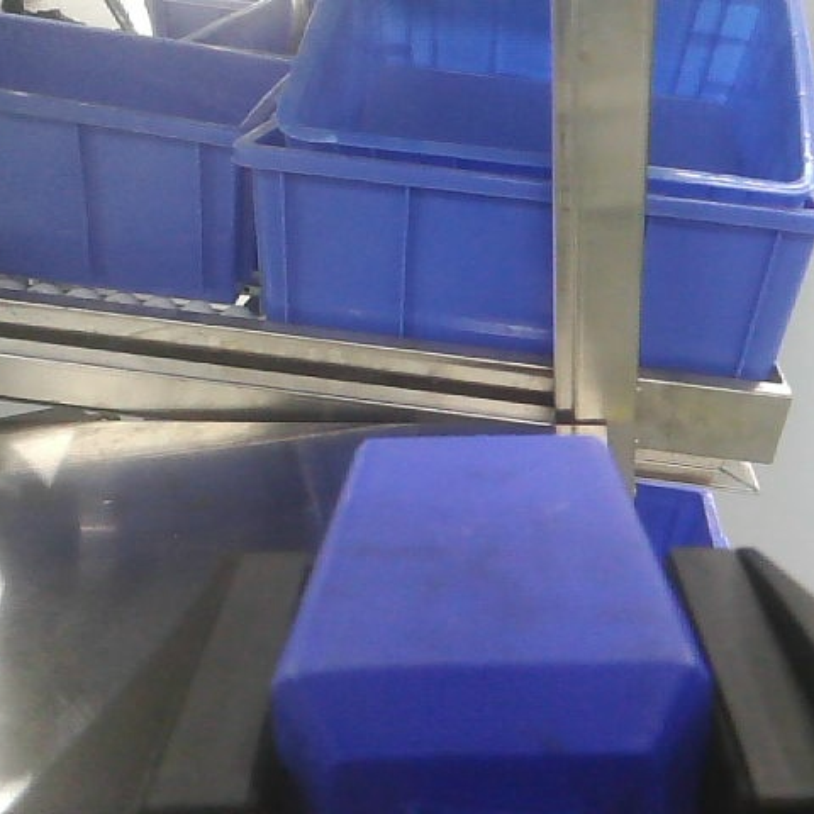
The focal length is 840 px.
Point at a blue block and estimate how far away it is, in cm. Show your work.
Location: (490, 657)
Opposite edges: (295, 624), (687, 624)
Span in pixels = 687 - 295 = 392 px
Actual span ~ 3.9 cm
Depth = focal length * actual span / span in pixels = 840 * 3.9 / 392 = 8.4 cm
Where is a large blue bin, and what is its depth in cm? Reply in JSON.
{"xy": [94, 177], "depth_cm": 71.9}
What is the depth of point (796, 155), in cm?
67.2
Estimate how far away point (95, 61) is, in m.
0.931
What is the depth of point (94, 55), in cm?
92.9
